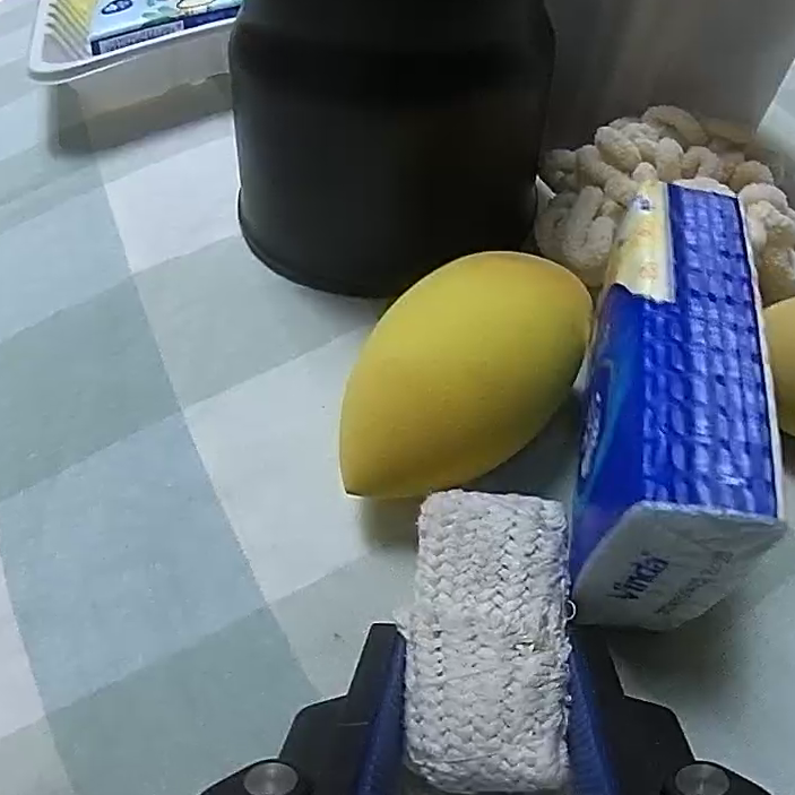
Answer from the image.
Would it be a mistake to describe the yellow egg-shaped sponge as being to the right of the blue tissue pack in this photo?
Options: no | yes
yes

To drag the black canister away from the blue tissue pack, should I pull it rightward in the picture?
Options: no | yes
no

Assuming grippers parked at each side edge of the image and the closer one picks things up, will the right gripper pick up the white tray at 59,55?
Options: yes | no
no

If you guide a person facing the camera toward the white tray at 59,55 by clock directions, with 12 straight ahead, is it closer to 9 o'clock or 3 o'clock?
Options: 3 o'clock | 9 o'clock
3 o'clock

